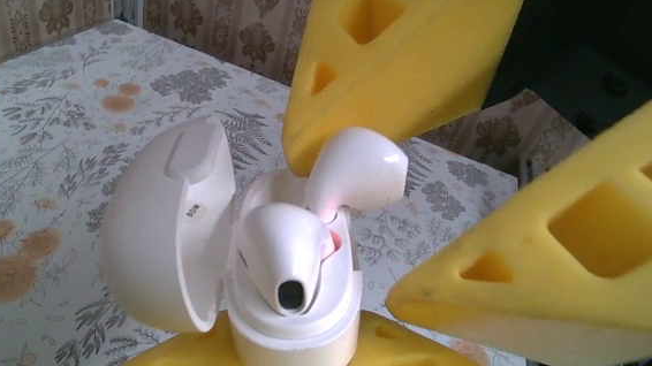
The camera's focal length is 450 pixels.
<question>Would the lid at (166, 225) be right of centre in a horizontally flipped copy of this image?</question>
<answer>Yes.</answer>
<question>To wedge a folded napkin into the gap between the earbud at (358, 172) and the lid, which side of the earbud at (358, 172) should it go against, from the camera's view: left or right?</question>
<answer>Left.</answer>
